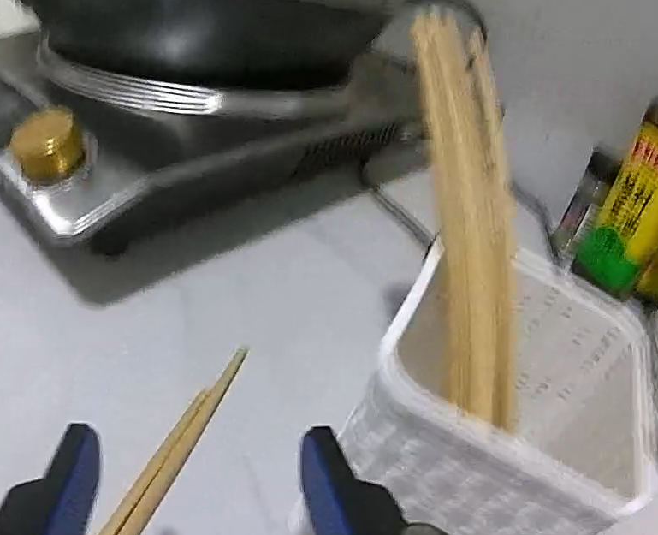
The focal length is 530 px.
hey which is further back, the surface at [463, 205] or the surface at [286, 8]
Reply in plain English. As for the surface at [463, 205] and the surface at [286, 8], the farther away is the surface at [286, 8].
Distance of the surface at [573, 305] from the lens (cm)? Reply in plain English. The distance from the camera to the surface at [573, 305] is 20.6 centimeters.
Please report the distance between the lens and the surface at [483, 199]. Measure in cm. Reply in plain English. The surface at [483, 199] appears at a camera distance of 19.9 centimeters.
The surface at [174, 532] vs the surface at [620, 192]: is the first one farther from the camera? nope
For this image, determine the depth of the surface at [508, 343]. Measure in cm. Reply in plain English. The distance between the lens and the surface at [508, 343] is 19.8 centimeters.
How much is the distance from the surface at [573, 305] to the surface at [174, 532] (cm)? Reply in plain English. The distance separating the surface at [573, 305] and the surface at [174, 532] is roughly 19.3 centimeters.
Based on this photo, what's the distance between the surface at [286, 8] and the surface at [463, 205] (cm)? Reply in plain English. As the crow flies, the surface at [286, 8] to the surface at [463, 205] is 17.9 centimeters.
